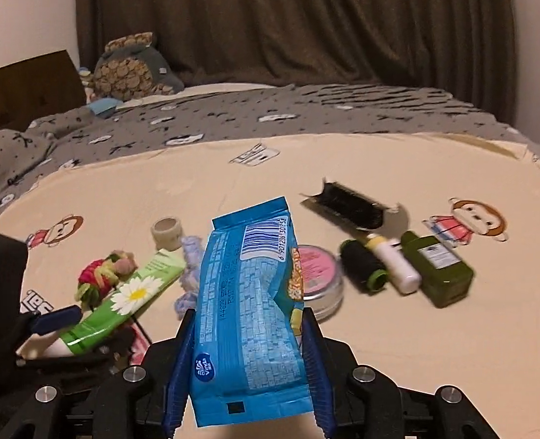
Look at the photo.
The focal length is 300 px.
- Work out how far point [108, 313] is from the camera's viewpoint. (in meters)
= 0.222
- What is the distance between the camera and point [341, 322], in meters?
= 0.216
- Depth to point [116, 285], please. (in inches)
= 10.6
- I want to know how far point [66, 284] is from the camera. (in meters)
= 0.281
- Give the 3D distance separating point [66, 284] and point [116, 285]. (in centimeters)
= 7.8
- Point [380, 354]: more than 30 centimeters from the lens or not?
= No.
